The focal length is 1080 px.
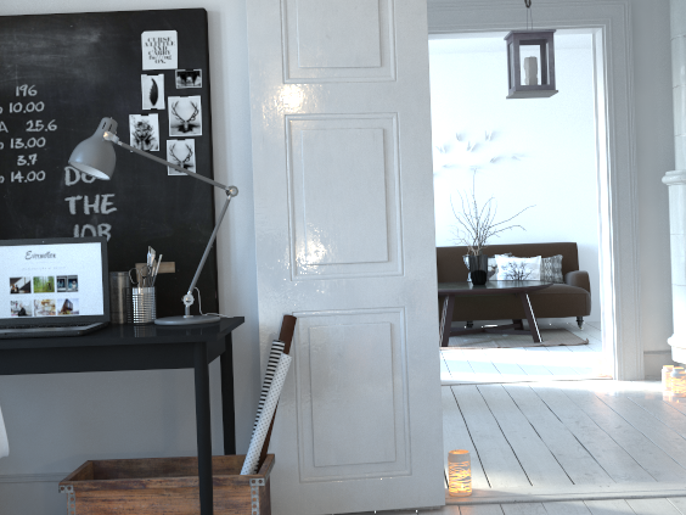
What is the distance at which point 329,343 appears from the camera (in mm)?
3962

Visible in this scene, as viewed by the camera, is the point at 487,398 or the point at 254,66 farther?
the point at 487,398

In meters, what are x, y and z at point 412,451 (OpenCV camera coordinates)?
(0.26, 0.72, 4.01)

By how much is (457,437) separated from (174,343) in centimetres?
237

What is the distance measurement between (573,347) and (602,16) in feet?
10.00

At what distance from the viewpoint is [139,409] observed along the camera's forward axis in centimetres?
414

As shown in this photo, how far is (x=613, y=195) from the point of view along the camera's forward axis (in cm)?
699

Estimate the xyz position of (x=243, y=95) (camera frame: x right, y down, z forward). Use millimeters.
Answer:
(-374, -613, 4085)

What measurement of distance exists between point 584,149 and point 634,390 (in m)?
4.83

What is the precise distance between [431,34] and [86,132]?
3513 mm

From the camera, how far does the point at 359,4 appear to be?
155 inches

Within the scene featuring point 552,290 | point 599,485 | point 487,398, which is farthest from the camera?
point 552,290

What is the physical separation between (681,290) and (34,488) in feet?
13.7

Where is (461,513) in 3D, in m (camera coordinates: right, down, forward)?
(0.44, 0.94, 4.00)

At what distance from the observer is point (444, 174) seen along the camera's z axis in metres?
11.0

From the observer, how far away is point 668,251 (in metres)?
7.04

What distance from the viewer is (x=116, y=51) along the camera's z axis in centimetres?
404

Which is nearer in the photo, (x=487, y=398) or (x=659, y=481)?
(x=659, y=481)

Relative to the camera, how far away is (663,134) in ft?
23.0

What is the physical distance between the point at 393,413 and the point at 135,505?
100cm

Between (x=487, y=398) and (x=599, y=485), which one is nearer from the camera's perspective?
(x=599, y=485)

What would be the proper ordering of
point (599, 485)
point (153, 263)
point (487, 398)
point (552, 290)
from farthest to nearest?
point (552, 290) → point (487, 398) → point (599, 485) → point (153, 263)

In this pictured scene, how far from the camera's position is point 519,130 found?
11.0 m
